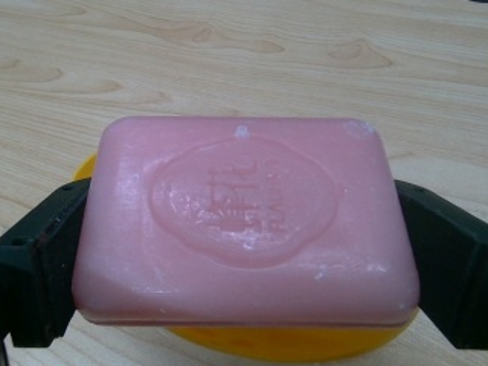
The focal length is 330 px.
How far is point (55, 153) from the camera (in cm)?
20.7
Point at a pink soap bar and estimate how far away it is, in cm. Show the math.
Location: (244, 229)
Edges: (84, 221), (403, 221)
Size in pixels = 403 - 84 = 319 px
Actual size ≈ 7.3 cm
Depth = focal length × actual size / size in pixels = 330 × 7.3 / 319 = 7.6 cm
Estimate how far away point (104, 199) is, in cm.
7.8
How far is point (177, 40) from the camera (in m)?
0.236
